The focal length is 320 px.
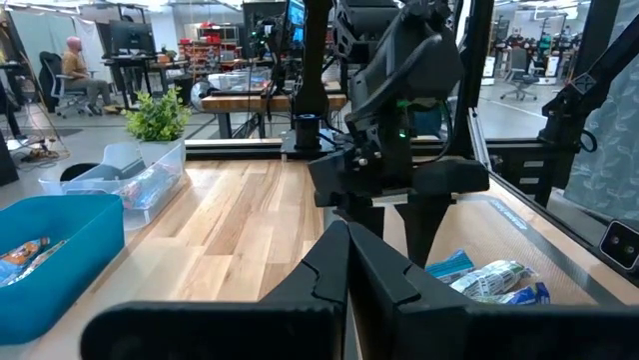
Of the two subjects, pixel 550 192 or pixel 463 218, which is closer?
pixel 463 218

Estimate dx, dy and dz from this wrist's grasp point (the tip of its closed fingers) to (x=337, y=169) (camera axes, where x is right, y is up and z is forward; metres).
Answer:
(0.003, 0.031, 0.166)

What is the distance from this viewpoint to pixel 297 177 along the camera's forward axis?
0.66 meters

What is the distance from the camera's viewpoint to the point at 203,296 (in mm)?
352

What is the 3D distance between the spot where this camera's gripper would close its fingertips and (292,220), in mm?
403

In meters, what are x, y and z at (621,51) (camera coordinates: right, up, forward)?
(0.608, 0.267, 0.651)

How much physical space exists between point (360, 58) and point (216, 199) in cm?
38.0

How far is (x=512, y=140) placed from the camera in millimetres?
792

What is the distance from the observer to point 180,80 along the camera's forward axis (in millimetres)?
3997

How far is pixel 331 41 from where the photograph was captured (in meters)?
0.37

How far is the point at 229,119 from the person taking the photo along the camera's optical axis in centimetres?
173.4

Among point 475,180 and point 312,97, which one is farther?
point 312,97

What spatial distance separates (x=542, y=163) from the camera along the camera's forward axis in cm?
75.9

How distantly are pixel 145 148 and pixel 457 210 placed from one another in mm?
594

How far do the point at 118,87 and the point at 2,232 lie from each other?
4.37 metres

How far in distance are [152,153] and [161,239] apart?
25.0 centimetres

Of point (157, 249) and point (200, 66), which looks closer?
point (157, 249)

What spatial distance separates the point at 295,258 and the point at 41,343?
0.26 metres

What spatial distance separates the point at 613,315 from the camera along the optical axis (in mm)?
35

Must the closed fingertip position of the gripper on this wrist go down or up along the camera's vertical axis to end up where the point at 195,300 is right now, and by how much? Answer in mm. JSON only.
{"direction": "down", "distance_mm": 106}

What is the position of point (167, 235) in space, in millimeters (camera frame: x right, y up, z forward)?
(-224, -76, 466)

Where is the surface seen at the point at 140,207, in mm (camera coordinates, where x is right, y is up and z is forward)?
(-274, -36, 485)

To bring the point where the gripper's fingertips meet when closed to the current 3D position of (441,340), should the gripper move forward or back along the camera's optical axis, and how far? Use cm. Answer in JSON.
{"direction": "back", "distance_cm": 6.7}

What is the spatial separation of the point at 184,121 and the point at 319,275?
2.237 feet

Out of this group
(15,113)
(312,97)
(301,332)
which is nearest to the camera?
(301,332)

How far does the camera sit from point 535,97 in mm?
3839

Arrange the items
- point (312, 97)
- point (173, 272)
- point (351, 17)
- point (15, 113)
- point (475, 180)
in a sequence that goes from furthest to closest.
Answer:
point (15, 113) → point (312, 97) → point (173, 272) → point (351, 17) → point (475, 180)
